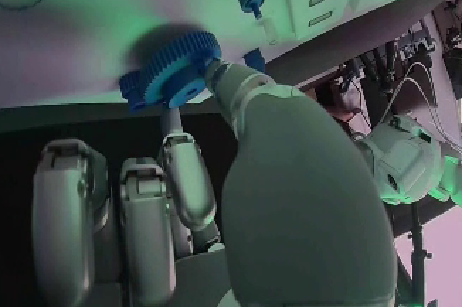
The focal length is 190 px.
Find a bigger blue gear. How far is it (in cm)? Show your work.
Pixel: (175, 72)
Endpoints: (141, 96), (218, 45)
Size in the image = √((218 - 141)² + (96 - 45)²) = 92 px
Actual size ≈ 6.0 cm
Depth = focal length × actual size / size in the image = 190 × 6.0 / 92 = 12.4 cm
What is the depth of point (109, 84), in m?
0.13
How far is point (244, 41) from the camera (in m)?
0.17
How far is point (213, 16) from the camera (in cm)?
11.3
